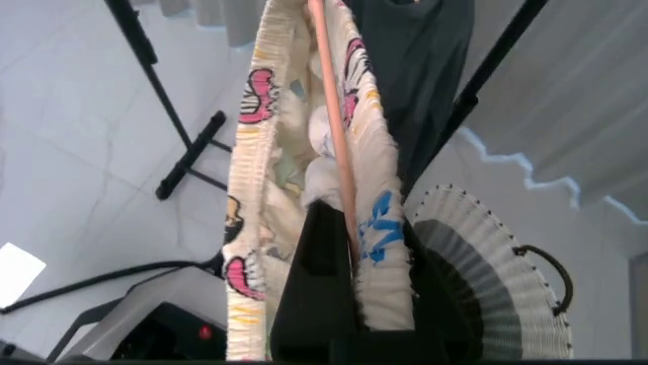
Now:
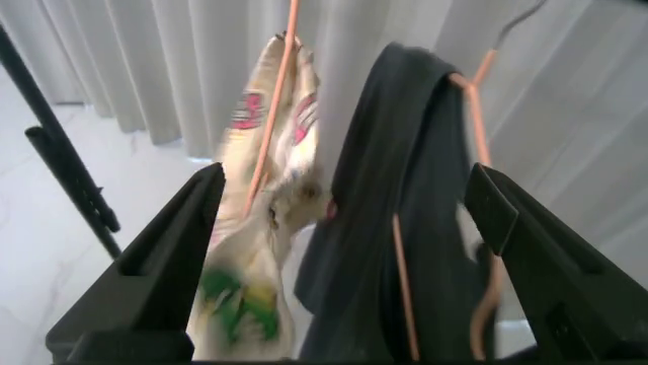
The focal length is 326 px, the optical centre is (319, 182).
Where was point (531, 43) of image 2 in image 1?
out of view
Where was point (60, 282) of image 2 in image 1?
[114, 137]
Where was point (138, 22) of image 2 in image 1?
out of view
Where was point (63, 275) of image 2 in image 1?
[114, 132]
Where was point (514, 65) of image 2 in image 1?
out of view
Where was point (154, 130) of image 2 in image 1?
[164, 1]
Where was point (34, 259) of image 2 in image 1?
[87, 120]
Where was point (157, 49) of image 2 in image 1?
out of view
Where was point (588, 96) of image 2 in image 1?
out of view
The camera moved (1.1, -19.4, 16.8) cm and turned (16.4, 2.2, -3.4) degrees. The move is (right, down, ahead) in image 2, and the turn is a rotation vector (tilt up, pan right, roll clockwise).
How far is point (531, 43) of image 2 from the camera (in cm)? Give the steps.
Same point in image 1: out of view, so can't triangulate
Estimated depth ≈ 62.5 cm
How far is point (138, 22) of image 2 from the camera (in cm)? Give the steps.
Same point in image 1: out of view, so can't triangulate
Estimated depth ≈ 108.3 cm
